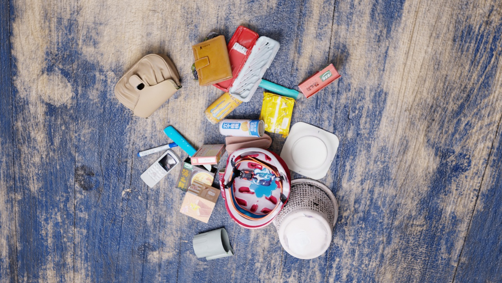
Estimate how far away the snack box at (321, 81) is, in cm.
104.4
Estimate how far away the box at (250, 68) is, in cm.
106.8
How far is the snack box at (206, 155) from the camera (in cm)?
111.6
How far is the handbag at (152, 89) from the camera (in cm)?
112.1
